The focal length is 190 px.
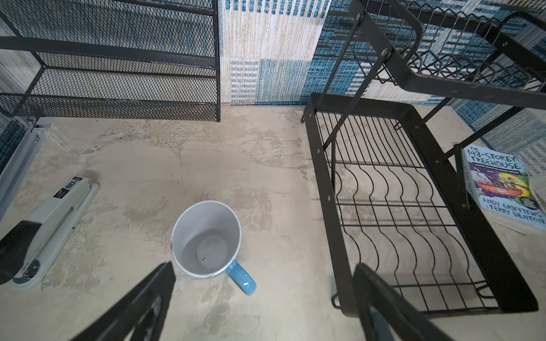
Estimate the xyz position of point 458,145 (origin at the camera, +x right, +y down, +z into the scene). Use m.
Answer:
(0.392, -0.039, 0.383)

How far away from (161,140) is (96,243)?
8.03 inches

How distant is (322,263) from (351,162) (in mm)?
222

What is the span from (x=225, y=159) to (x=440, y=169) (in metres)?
0.47

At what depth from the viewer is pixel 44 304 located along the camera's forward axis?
249mm

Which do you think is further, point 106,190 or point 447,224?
point 447,224

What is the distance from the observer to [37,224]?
25.4cm

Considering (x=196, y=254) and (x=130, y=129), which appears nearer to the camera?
(x=196, y=254)

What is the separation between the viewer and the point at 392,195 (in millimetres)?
405

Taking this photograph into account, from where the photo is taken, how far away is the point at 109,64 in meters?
0.38

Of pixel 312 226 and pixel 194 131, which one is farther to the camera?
pixel 194 131

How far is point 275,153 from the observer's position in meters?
0.43

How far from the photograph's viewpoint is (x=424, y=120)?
1.521 ft

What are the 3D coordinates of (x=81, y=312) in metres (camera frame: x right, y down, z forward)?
(-0.239, 0.181, 0.250)

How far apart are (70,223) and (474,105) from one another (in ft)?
3.50

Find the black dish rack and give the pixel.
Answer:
[320, 177]

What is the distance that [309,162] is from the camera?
16.95 inches

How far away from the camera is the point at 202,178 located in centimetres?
37.5

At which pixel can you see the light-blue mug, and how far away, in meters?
[207,239], 0.313 meters

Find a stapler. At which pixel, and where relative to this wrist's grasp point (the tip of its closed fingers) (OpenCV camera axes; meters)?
(50,224), offset (-0.296, 0.026, 0.168)
